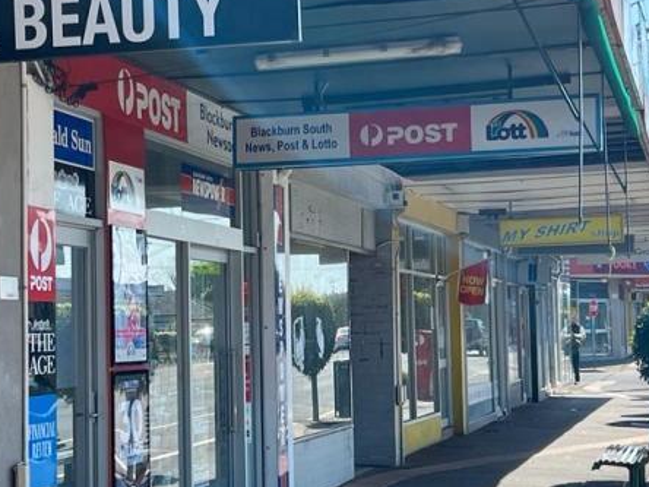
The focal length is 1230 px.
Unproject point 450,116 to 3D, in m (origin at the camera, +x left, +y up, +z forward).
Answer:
(-0.97, 0.98, 9.55)

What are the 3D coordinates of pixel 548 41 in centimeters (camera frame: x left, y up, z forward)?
(-168, 152, 942)

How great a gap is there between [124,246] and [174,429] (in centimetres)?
183

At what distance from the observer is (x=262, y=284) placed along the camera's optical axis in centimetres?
1112

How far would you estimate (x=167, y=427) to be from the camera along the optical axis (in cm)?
952

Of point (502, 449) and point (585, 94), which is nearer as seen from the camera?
point (585, 94)

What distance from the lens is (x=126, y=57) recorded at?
868 cm

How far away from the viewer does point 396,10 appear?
27.5 feet

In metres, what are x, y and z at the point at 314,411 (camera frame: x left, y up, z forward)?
(0.10, -1.78, 13.07)

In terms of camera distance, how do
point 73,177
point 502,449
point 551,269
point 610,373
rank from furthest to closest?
point 610,373, point 551,269, point 502,449, point 73,177

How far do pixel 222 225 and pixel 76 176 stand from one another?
2613 mm

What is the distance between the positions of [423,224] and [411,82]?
22.5ft

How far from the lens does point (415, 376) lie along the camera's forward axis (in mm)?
17142

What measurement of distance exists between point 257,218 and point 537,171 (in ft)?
18.8

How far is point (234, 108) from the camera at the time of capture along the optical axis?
1106cm

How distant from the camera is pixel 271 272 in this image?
11.1 meters

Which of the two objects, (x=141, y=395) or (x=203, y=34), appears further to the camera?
(x=141, y=395)

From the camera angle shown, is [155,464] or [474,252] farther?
[474,252]

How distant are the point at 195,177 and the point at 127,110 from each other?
4.84 ft

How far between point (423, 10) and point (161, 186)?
2.45 m

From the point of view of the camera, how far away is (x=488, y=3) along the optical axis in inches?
323

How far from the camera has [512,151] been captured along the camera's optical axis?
31.2ft

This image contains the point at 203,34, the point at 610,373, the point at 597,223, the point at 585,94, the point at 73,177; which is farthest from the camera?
the point at 610,373
